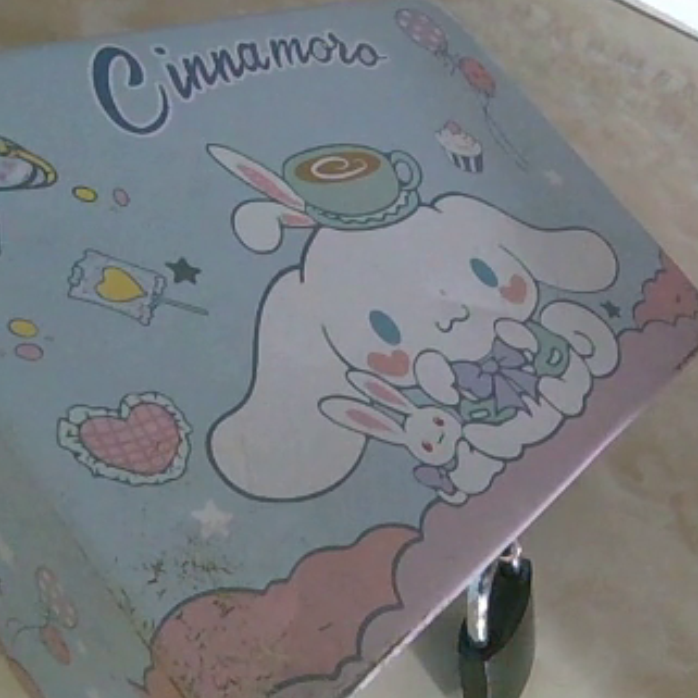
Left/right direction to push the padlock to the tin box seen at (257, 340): left.
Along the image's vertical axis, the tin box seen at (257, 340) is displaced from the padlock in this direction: up.
